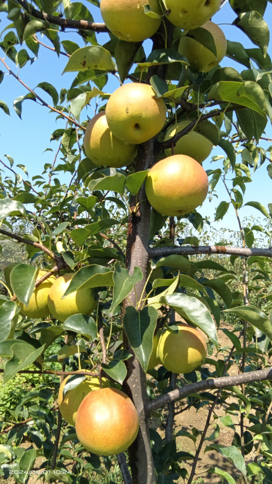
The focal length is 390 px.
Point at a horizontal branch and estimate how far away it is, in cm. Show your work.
Position in the image: (193, 124)
Edges: (160, 146), (242, 106)
Size in pixels = sqrt((242 - 160)^2 + (146 - 106)^2) = 91 px
Real size ≈ 12.7 cm
Depth = focal length * real size / size in pixels = 390 * 12.7 / 91 = 54.4 cm
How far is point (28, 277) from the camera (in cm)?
51.4
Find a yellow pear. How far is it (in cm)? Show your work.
Position in the image: (106, 422)
Edges: (103, 455), (110, 388)
Size in pixels = sqrt((110 - 103)^2 + (455 - 388)^2) = 67 px
Real size ≈ 8.0 cm
Depth = focal length * real size / size in pixels = 390 * 8.0 / 67 = 46.6 cm
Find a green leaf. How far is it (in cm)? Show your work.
Position in the image: (141, 332)
Edges: (139, 310), (144, 371)
Size in pixels = sqrt((144 - 139)^2 + (371 - 310)^2) = 61 px
Real size ≈ 7.2 cm
Depth = focal length * real size / size in pixels = 390 * 7.2 / 61 = 46.0 cm
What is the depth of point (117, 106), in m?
0.494
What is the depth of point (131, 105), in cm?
48.6
